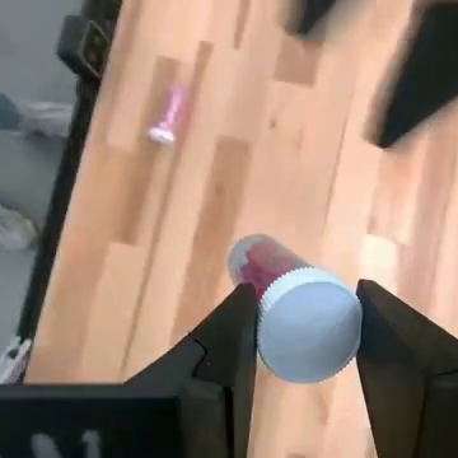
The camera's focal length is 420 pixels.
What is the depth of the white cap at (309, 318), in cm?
9.9
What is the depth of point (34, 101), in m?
1.227
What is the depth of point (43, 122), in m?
1.216
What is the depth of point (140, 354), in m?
0.431
